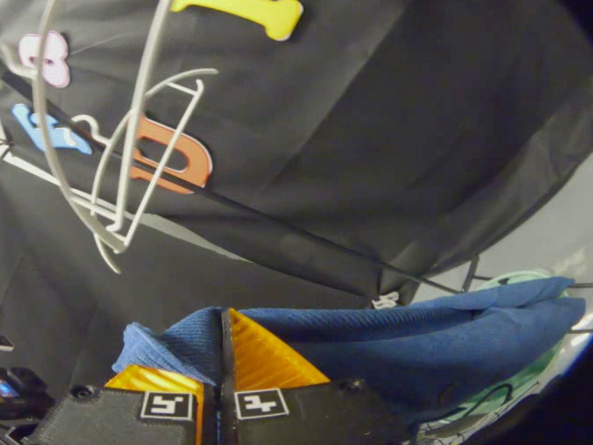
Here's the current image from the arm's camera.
Could you estimate how far point (145,386) is from the camera, in centimeters?
7.1cm.

Q: distance between point (225,183) and point (33,267), in centimeters?
92.5cm.

which one is more distant point (33,267) or point (3,191)
Point (33,267).

